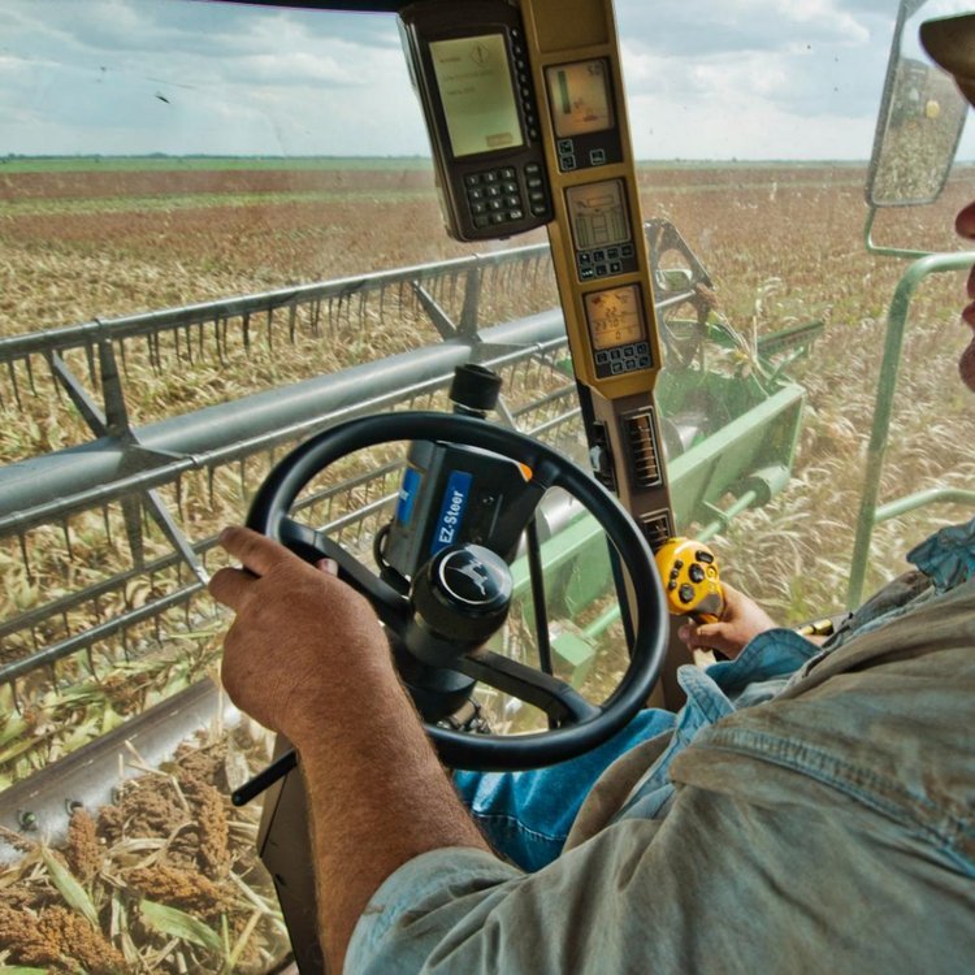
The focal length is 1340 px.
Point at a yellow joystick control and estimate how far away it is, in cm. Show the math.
Position in the image: (690, 580)
Endpoints: (672, 538), (710, 622)
Size in the image = sqrt((710 - 672)^2 + (622 - 538)^2) = 92 px
Physical size: about 12.1 cm
Depth = focal length * physical size / size in the image = 1340 * 12.1 / 92 = 176.2 cm
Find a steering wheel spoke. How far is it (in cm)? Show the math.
Position in the image: (528, 687)
Endpoints: (462, 657), (597, 716)
Size in the image = sqrt((597 - 462)^2 + (716 - 657)^2) = 147 px
Physical size: about 15.1 cm
Depth = focal length * physical size / size in the image = 1340 * 15.1 / 147 = 137.6 cm
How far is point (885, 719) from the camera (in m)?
0.89
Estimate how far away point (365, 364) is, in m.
1.65
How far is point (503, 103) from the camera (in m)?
1.57
